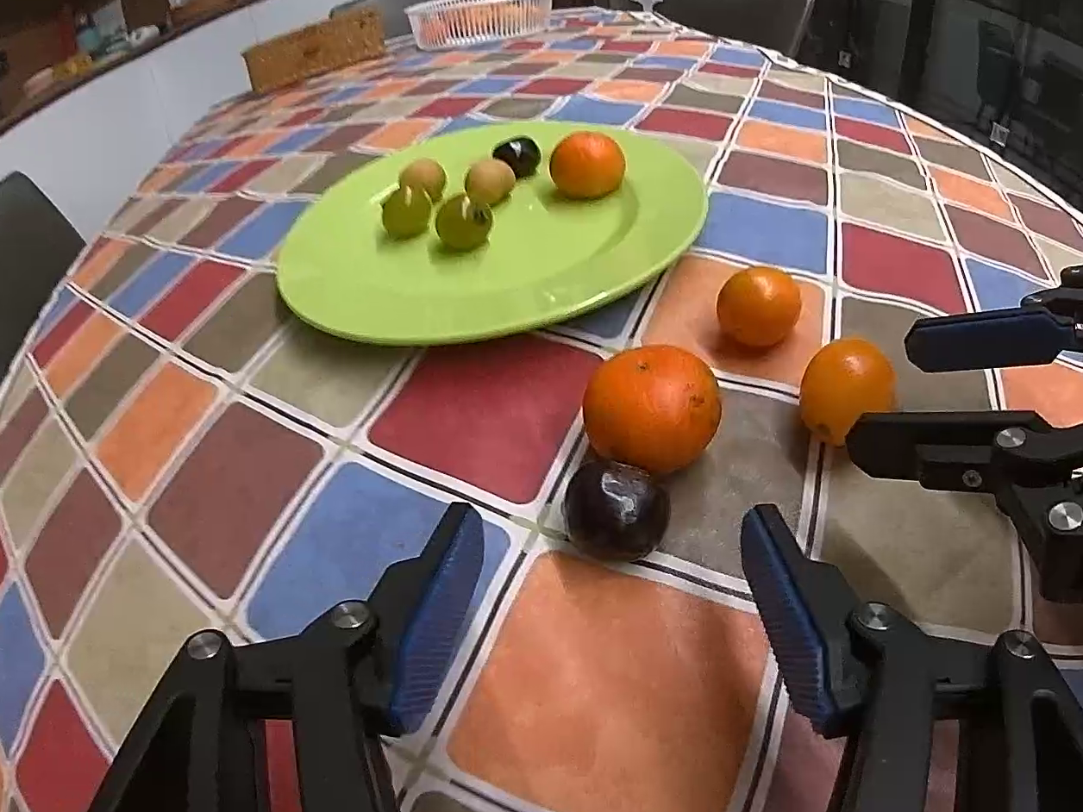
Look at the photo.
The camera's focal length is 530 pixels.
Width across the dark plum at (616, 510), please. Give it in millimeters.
28

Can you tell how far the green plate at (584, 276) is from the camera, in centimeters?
20.9

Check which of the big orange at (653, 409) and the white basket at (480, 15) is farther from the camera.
white basket

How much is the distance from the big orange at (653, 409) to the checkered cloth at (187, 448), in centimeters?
19.0

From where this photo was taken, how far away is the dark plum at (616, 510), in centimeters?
12.9

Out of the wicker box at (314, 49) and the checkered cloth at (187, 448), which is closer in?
checkered cloth

